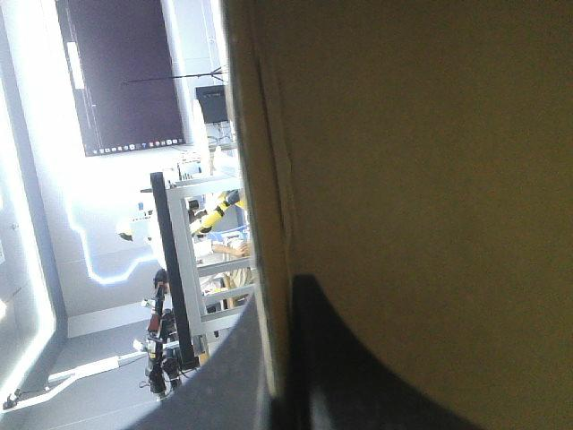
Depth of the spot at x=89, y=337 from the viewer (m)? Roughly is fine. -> 4.7m.
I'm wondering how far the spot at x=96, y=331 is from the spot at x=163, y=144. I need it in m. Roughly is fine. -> 2.1m.
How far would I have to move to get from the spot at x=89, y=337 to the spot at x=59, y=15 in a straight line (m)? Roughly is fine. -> 3.2m.
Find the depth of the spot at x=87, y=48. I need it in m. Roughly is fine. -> 4.3m.
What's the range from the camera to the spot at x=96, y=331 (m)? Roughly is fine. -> 4.7m.
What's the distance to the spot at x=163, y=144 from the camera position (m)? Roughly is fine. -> 4.6m.
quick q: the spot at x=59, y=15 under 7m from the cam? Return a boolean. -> True
